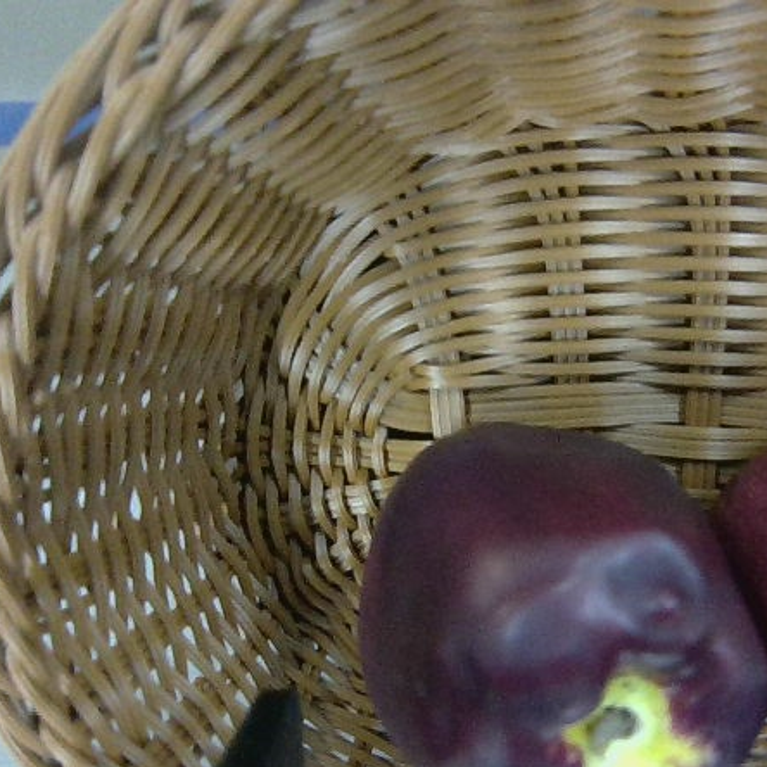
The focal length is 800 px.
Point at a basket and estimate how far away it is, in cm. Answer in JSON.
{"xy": [289, 240], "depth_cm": 18.5}
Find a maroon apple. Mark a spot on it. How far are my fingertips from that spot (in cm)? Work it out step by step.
Where the fingertips would meet: pixel (541, 704), depth ≈ 16.0 cm
Maroon apple: pixel (569, 665), depth ≈ 13.6 cm
Ahead = object depth − fingertip depth = 13.6 − 16.0 = -2.4 cm
Right of the fingertips ≈ 0.3 cm
Down from the fingertips ≈ -1.5 cm
Straight-line distance = √(ahead² + right² + down²) = √((-2.4)² + 0.3² + (-1.5)²) = 2.8 cm
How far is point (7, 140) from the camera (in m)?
0.188
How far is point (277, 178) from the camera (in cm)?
16.5
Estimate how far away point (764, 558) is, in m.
0.162
